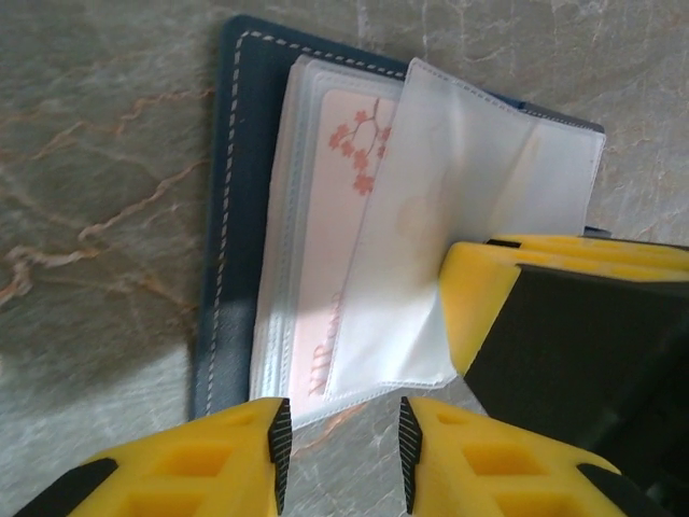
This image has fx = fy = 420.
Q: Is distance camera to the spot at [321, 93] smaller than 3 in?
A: No.
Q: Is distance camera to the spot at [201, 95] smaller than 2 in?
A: No.
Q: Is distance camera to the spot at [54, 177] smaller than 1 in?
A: No.
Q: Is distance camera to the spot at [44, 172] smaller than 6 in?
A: Yes.
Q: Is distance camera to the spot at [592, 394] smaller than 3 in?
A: No.
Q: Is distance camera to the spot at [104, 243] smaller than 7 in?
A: Yes.
